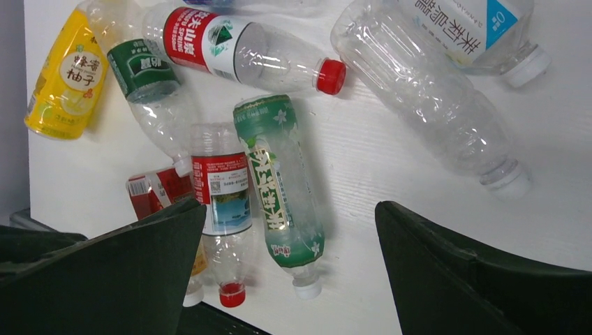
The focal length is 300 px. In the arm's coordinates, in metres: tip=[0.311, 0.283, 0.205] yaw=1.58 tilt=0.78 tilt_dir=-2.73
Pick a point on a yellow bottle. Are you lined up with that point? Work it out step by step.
Yellow bottle: pixel (70, 80)
Spot straight below the gripper: (354, 155)
Error right in the picture: about -0.366 m
Error up in the picture: about 0.084 m
Picture right, in the arm's axes = (cos(yaw), sin(yaw)) = (cos(1.58), sin(1.58)) = (-0.009, 1.000)
Picture up, in the arm's axes = (-sin(yaw), cos(yaw)) = (-1.000, -0.009)
Move = error right * picture right + error up * picture up = -0.366 * (-0.009, 1.000) + 0.084 * (-1.000, -0.009) = (-0.081, -0.367) m
Target = tip + move = (0.311, 0.283) + (-0.081, -0.367) = (0.230, -0.084) m
Length of the move = sqrt((-0.081)^2 + (-0.367)^2) = 0.376 m
Lined up (within 0.02 m)? 0.376 >= 0.02, so no
